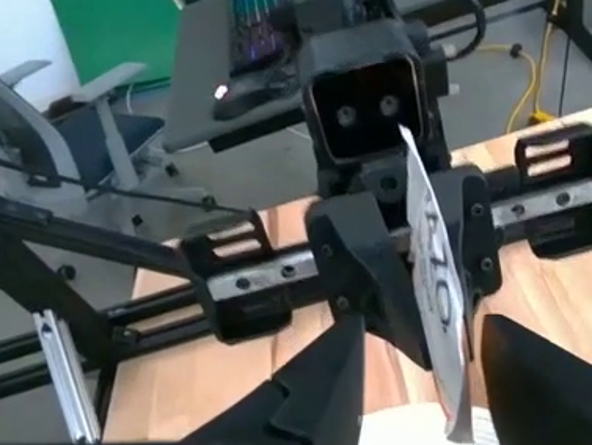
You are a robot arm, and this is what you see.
The spot at (x=556, y=353) has a depth from the camera of 0.076 metres.
The depth at the spot at (x=259, y=65) is 0.947 metres.
Checking the spot at (x=280, y=128) against the spot at (x=259, y=397), the one with less depth is the spot at (x=259, y=397).
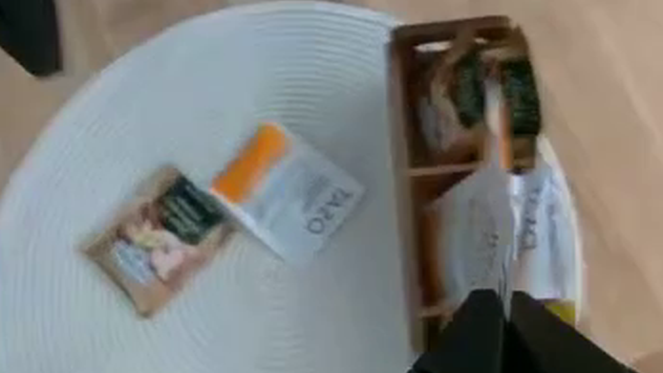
The spot at (x=58, y=104) has a depth from the camera of 0.454 metres.
The depth at the spot at (x=121, y=349) is 0.397 metres.
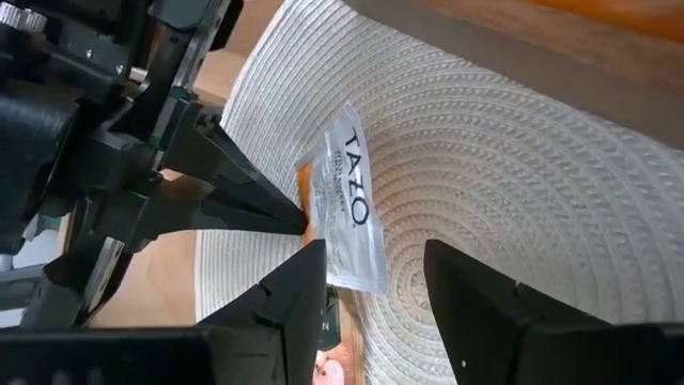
The spot at (x=247, y=66) has a depth from the camera of 0.235 metres.
The depth at the spot at (x=657, y=193) is 0.100 metres.
